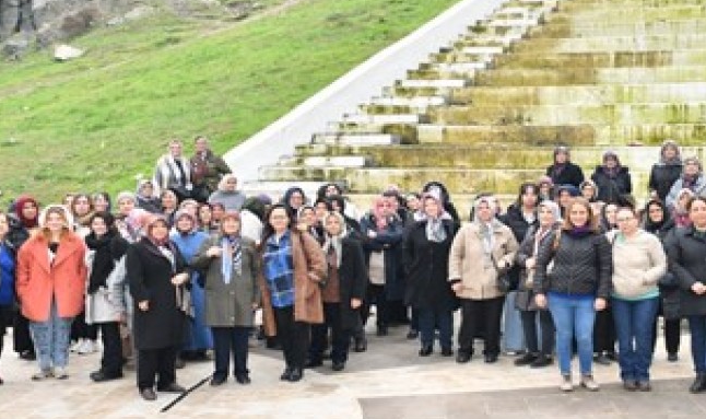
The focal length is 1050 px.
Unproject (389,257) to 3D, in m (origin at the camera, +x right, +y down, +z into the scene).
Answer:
(0.36, 0.47, 10.35)

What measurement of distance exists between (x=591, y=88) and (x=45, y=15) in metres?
20.6

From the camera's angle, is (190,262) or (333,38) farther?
(333,38)

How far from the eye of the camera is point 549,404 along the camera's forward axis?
754 cm

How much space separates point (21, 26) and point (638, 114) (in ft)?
75.5

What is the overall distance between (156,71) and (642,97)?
10892 millimetres

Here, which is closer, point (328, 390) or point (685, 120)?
point (328, 390)

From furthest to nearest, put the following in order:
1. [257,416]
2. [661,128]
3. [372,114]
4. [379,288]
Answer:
[372,114] > [661,128] > [379,288] > [257,416]

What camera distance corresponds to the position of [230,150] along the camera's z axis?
15666mm

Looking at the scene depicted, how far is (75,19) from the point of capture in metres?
29.2

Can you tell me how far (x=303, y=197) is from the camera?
9882 mm

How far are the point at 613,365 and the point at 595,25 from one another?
9.75m

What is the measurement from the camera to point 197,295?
9615mm

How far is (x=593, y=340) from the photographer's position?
9146 mm

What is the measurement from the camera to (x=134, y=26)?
2799 cm

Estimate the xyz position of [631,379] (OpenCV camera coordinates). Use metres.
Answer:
(2.13, 1.30, 7.95)

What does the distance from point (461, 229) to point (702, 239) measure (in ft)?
7.26

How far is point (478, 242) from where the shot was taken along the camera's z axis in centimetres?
903

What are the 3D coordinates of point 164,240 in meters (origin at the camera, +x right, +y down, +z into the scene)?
(-1.50, 0.24, 8.61)

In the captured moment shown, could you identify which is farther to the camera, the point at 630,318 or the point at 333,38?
the point at 333,38

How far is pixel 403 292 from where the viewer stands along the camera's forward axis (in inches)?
397

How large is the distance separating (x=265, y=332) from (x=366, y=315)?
39.6 inches

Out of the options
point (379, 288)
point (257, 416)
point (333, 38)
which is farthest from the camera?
point (333, 38)
